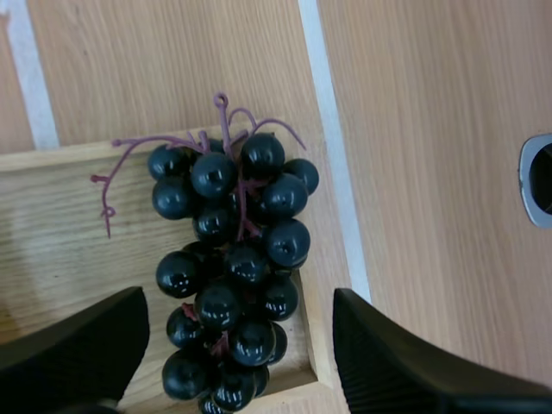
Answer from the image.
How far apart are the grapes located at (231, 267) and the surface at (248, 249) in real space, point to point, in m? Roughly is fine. distance from the grapes located at (231, 267) to the surface at (248, 249) is roughly 0.01 m
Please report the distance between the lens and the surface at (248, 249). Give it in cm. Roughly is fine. In this image, the depth of the surface at (248, 249) is roughly 15 cm.
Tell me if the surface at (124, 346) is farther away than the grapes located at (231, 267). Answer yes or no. No.
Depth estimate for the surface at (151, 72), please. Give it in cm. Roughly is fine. The surface at (151, 72) lies at roughly 19 cm from the camera.
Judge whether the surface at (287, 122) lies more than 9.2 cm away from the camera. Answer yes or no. Yes.
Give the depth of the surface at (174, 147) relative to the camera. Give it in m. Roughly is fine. The estimated depth of the surface at (174, 147) from the camera is 0.16 m.
